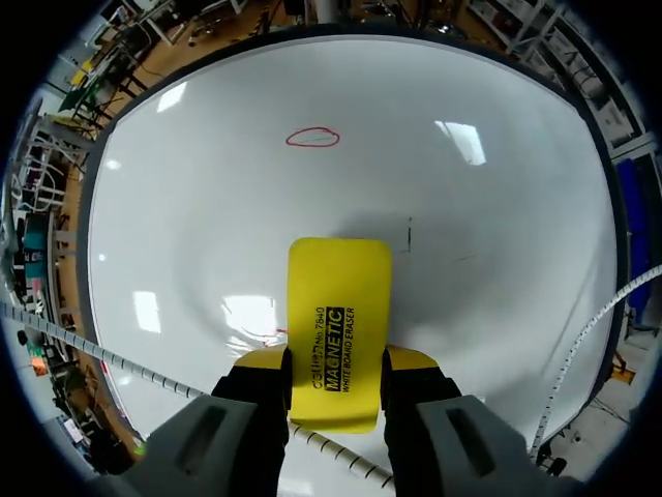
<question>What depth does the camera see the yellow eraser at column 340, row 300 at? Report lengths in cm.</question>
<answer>Roughly 9.0 cm.</answer>
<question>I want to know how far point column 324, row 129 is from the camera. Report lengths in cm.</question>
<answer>Roughly 15.3 cm.</answer>
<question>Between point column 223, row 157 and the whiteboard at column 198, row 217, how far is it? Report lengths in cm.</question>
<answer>Roughly 5.6 cm.</answer>
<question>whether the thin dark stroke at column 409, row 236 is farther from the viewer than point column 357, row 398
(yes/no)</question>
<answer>Yes.</answer>
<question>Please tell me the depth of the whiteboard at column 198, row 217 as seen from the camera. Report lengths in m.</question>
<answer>Roughly 0.157 m.</answer>
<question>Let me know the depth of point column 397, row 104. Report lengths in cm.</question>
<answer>Roughly 15.0 cm.</answer>
